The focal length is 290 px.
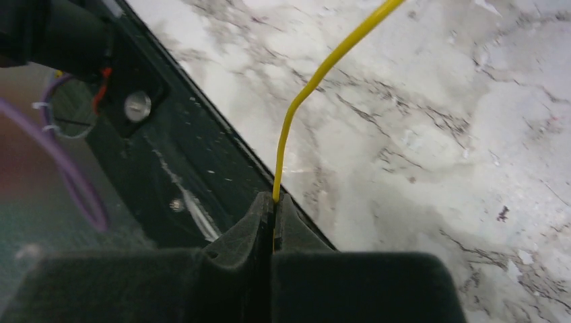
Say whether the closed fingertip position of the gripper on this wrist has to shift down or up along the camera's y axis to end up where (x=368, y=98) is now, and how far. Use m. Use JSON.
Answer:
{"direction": "up", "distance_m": 0.064}

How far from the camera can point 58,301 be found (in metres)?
0.03

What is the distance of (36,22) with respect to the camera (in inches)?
8.94

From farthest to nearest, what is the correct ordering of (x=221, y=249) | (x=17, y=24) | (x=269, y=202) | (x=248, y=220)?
(x=17, y=24) → (x=269, y=202) → (x=248, y=220) → (x=221, y=249)

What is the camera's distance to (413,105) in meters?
0.19

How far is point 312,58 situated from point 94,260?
0.21 m

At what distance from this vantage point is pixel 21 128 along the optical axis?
34.8 centimetres

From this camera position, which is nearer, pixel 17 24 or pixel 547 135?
pixel 547 135

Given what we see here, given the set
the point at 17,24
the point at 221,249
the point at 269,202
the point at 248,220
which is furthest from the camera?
the point at 17,24

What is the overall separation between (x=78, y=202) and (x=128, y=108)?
0.380 ft

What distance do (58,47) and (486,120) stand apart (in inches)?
13.14

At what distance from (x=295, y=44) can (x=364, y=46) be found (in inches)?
2.05

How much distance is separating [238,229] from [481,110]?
16.6 cm

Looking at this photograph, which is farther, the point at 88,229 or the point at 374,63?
the point at 88,229

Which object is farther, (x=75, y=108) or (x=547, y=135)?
(x=75, y=108)

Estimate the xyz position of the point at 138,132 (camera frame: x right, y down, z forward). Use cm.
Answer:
(-14.2, -2.9, 27.7)

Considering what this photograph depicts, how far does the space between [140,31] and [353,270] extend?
0.33 metres

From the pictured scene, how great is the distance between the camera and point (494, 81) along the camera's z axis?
6.87 inches

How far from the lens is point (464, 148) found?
0.18 metres

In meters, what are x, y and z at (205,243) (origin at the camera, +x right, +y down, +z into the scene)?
(-0.069, 0.068, 0.245)

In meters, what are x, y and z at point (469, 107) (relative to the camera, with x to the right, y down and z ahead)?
(0.113, -0.035, 0.179)

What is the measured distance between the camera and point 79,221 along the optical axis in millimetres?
304

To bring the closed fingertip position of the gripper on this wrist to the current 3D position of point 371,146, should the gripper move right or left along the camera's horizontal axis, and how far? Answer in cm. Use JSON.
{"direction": "right", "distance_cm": 6.3}

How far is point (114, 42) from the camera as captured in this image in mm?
285

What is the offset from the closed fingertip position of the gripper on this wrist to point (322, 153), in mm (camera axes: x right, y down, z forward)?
(31, -26, 64)

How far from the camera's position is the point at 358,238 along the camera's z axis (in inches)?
7.94

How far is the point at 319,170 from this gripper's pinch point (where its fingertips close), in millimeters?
72
